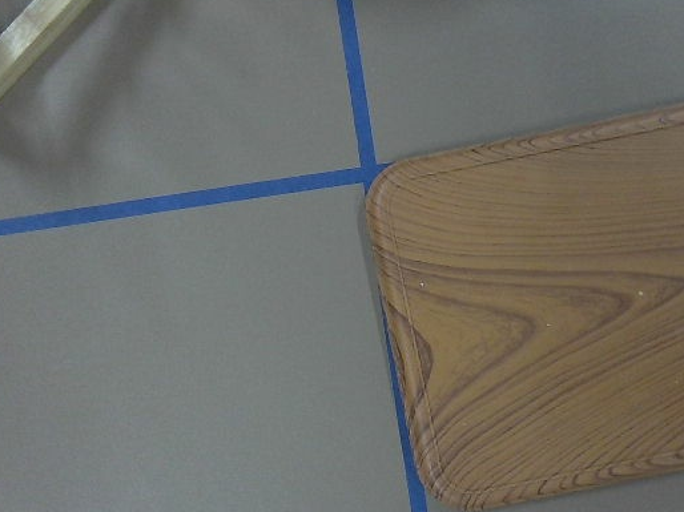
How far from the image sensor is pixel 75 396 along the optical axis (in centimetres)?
39.6

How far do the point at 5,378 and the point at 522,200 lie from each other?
343 mm

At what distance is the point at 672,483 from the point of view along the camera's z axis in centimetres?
36.8

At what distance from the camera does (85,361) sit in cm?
39.7

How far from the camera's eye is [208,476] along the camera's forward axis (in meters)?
0.388

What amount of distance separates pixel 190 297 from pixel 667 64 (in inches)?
13.21

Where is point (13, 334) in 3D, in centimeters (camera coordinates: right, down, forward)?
(-20.8, 5.0, 40.1)

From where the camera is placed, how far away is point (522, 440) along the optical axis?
1.206 ft

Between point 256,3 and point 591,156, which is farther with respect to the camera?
point 256,3

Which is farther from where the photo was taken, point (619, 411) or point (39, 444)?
point (39, 444)

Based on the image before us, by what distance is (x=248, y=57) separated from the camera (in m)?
0.402

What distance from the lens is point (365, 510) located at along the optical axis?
1.245ft

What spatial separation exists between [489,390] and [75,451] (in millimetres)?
260

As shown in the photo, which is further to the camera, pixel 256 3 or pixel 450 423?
pixel 256 3

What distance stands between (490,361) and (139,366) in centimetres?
21.9

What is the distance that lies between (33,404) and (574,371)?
0.336 meters

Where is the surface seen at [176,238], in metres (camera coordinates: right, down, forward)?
(-0.105, -0.011, 0.398)

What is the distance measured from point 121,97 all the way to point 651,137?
13.17 inches

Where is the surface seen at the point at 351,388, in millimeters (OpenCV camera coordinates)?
(6, 83, 385)

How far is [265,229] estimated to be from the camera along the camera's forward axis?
1.296ft

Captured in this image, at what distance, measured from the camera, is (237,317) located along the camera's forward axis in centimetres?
39.3
